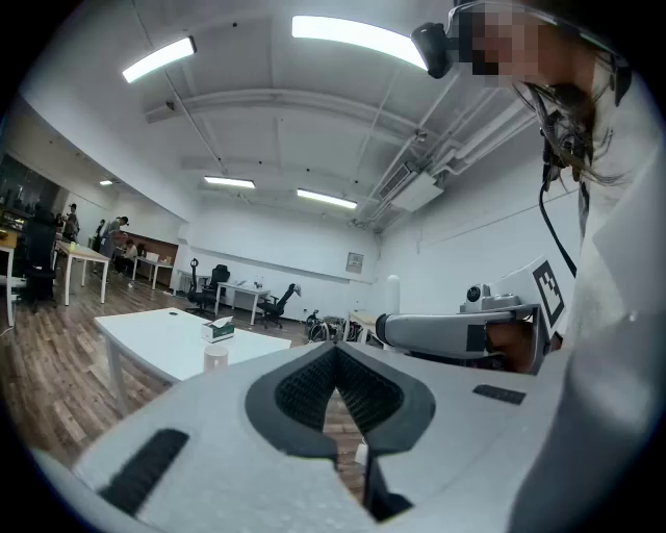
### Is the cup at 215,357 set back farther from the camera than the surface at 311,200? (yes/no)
no

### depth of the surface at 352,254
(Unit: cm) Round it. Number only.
433

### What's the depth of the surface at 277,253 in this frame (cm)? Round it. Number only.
403

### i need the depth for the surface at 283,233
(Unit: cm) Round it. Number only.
410

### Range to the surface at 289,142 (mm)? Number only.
2275

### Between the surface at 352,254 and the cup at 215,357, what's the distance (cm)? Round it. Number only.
409

